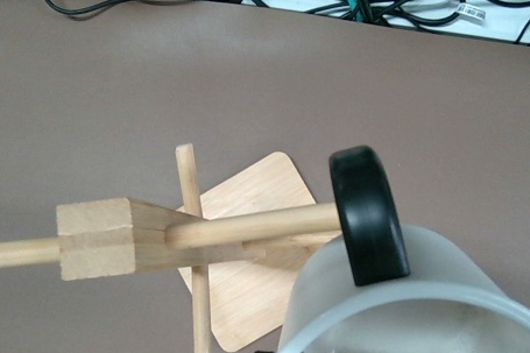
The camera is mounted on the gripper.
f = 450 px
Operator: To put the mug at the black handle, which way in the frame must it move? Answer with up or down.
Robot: Up.
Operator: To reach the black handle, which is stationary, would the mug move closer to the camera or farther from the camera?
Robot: Closer.
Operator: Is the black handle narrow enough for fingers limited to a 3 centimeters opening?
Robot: Yes.
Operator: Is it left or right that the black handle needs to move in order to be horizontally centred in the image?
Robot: Left.
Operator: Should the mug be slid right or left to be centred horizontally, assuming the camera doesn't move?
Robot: Left.
